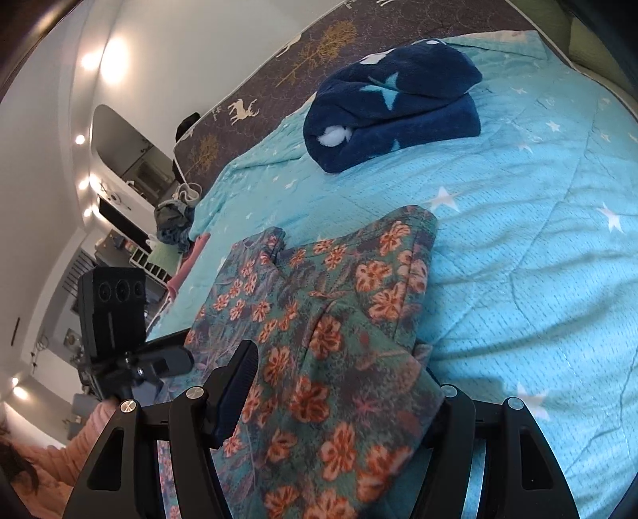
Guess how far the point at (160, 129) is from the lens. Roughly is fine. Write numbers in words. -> Forty-nine inches.
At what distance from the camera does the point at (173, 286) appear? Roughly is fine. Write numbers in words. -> Twenty-one inches.
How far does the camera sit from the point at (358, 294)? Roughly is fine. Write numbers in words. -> Four inches.
